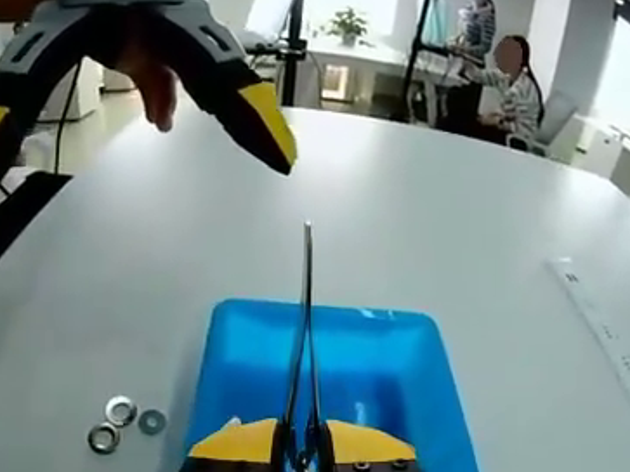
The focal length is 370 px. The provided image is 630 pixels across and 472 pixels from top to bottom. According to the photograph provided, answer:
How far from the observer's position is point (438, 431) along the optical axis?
0.16 metres

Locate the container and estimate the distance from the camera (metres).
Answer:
[398,372], 0.208 metres

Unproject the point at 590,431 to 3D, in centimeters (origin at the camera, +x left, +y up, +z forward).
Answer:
(-20.9, -14.1, 18.7)

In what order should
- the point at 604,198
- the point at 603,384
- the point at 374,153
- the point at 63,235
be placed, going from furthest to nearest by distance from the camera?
the point at 604,198 > the point at 374,153 > the point at 63,235 > the point at 603,384

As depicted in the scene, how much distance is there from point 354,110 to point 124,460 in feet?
10.11

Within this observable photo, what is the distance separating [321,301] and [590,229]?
1.631 ft

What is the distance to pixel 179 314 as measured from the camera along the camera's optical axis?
24.0cm

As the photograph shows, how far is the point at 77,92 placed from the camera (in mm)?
2573

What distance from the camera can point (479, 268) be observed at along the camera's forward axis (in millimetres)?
339

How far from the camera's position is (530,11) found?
123.18 inches

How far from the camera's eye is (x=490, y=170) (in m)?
0.60

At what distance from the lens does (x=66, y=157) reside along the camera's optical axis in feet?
6.80

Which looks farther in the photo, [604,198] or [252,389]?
[604,198]

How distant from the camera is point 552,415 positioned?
0.657 feet

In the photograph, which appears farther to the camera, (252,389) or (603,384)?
(603,384)

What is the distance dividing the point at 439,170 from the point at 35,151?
1.07 meters

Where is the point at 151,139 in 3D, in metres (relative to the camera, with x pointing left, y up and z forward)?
(0.243, 0.148, 0.500)

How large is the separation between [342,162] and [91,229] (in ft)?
1.10
